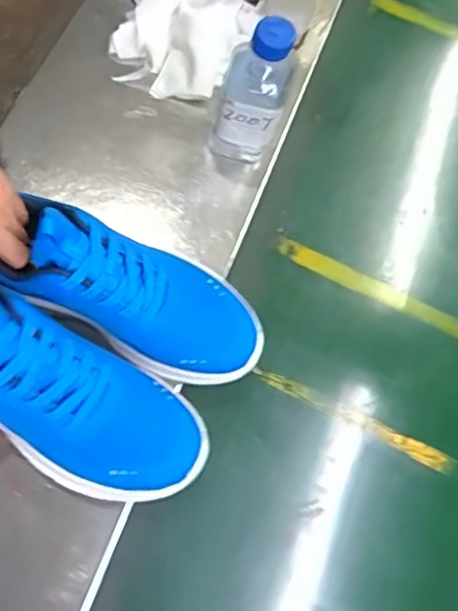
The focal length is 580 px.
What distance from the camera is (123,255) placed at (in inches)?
17.15

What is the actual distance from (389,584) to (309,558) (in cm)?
6.5

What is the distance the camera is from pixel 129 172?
555 mm

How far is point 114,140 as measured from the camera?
563mm

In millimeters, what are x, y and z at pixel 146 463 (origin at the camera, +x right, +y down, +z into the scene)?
(-62, 109, 438)

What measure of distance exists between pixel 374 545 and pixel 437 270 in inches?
9.98

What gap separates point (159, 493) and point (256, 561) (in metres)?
0.11

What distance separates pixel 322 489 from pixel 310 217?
0.805 feet

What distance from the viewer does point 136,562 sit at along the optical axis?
0.50 m

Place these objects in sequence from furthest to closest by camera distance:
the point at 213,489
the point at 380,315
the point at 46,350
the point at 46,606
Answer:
the point at 380,315, the point at 213,489, the point at 46,606, the point at 46,350

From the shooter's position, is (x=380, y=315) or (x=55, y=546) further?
(x=380, y=315)

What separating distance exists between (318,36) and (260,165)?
18.3cm

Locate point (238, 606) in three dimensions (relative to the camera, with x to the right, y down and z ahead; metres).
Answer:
(0.001, 0.226, 0.507)

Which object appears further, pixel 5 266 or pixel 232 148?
pixel 232 148

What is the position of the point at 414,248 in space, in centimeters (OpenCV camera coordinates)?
(18.0, -6.2, 61.2)

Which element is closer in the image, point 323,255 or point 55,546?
point 55,546

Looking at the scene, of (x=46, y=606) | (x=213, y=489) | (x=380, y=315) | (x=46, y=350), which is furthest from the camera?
(x=380, y=315)

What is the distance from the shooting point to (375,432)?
55.5 cm

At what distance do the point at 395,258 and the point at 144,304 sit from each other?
0.28 m

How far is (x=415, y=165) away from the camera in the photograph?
629 mm

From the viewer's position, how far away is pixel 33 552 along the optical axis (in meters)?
0.46

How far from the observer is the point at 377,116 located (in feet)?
2.04

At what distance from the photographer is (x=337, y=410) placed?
0.55 metres
